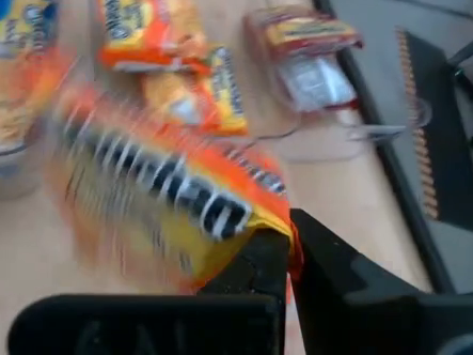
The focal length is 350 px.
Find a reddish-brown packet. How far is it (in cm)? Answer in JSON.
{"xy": [294, 32], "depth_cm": 42.3}
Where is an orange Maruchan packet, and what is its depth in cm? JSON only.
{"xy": [156, 40], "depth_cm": 32.5}
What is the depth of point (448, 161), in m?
2.003
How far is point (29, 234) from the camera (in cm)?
27.6
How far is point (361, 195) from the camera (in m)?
0.445
